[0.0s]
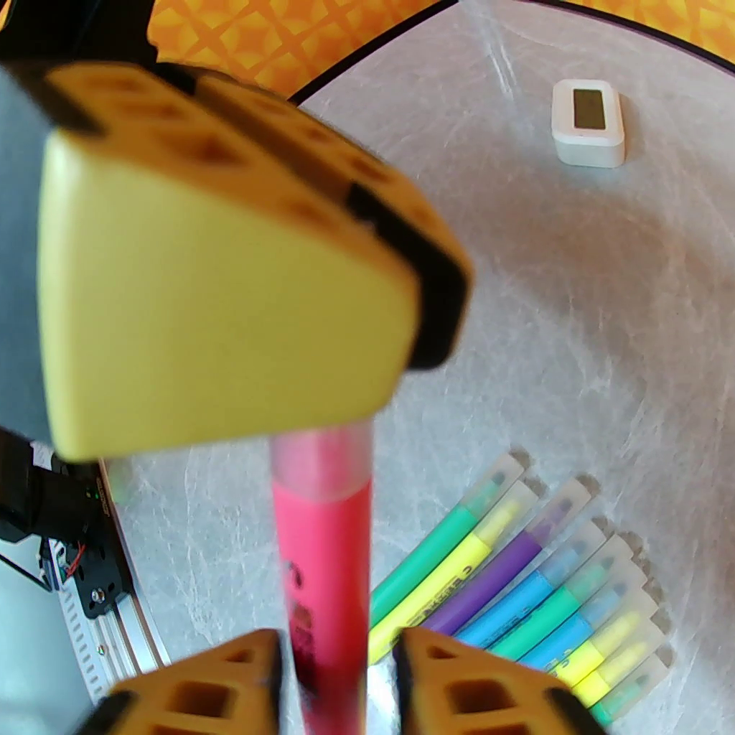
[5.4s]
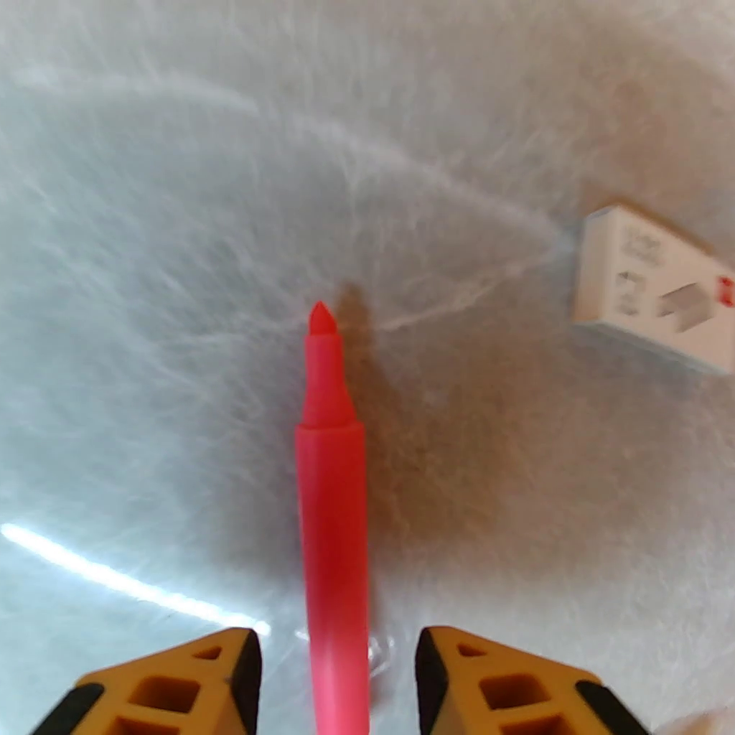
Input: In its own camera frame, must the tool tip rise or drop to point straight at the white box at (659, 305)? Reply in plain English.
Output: From the wrist cam's viewpoint, getting the tool on the white box at (659, 305) means going up.
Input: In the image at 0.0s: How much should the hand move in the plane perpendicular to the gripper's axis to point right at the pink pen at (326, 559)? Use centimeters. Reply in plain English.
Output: The sideways and vertical offset from the gripper's axis to the pink pen at (326, 559) is 0.2 cm left and 3.4 cm up.
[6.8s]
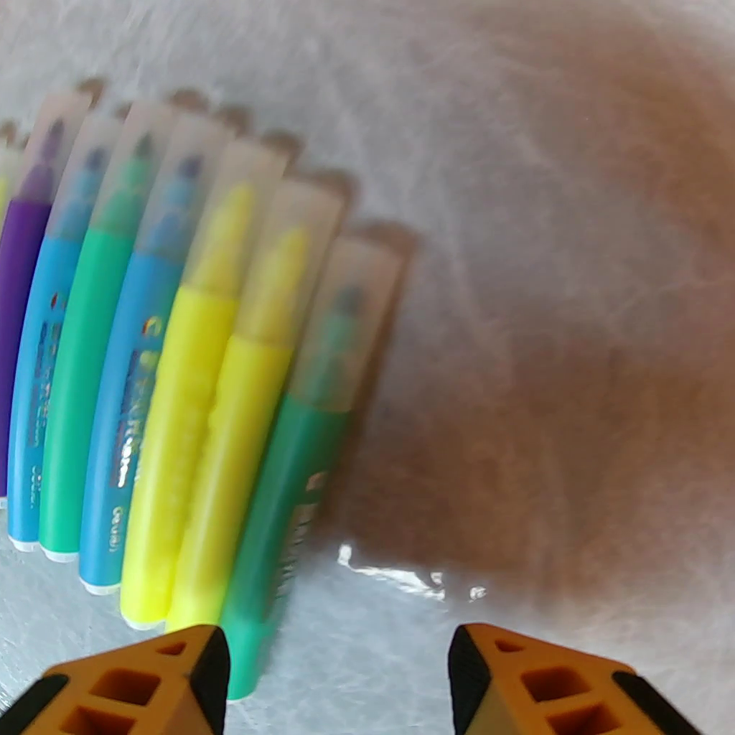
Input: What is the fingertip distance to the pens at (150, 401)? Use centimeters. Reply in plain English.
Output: The pens at (150, 401) sit 6.8 cm from the gripper's fingertips.
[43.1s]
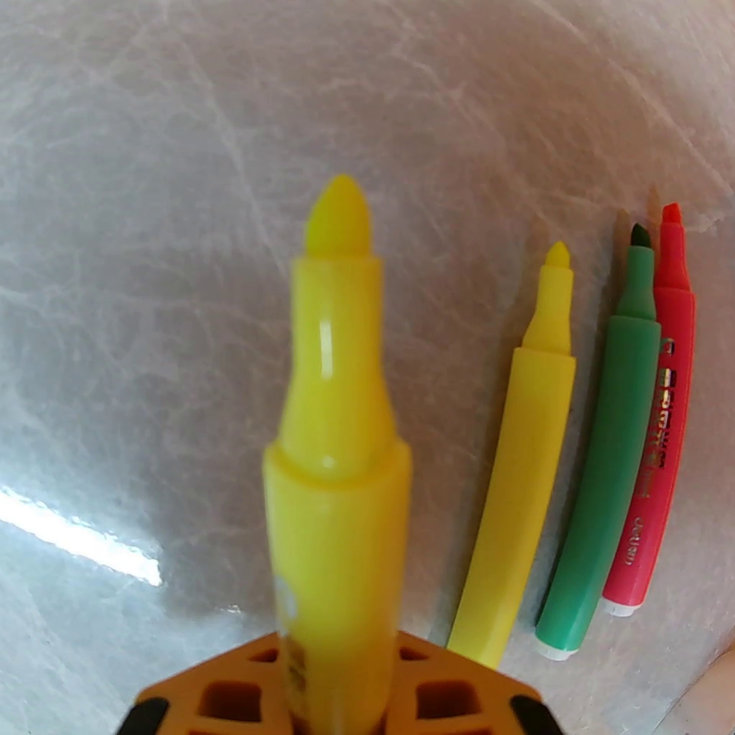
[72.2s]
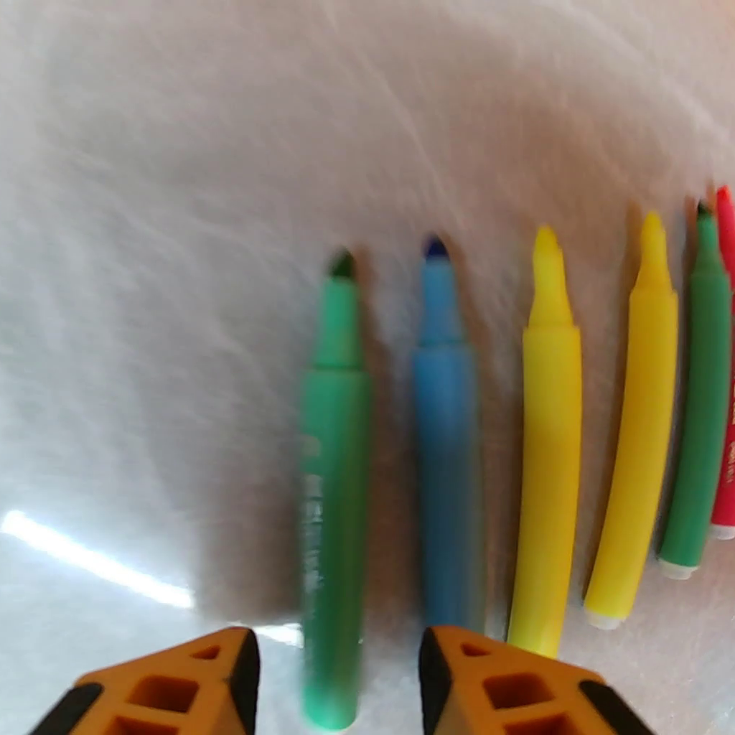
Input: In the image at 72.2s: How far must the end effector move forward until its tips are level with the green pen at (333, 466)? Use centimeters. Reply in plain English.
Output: The forward offset of the green pen at (333, 466) from the gripper's fingertips along the gripper's axis is 2.4 cm.
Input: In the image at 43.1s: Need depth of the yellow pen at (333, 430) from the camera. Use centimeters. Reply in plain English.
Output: Looking through the camera, the yellow pen at (333, 430) is about 5.0 cm away.
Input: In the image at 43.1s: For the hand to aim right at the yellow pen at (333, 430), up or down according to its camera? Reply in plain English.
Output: In image space, the end effector points at the yellow pen at (333, 430) after moving up.
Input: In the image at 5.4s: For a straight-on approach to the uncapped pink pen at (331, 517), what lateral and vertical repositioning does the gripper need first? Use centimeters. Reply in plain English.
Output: Aiming the tool tip at the uncapped pink pen at (331, 517) without moving forward requires 0.1 cm left and 1.7 cm up.
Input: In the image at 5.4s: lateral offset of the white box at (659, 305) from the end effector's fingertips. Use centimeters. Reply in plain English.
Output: The TCP must translate sideways to align with the white box at (659, 305), by 8.1 cm right.
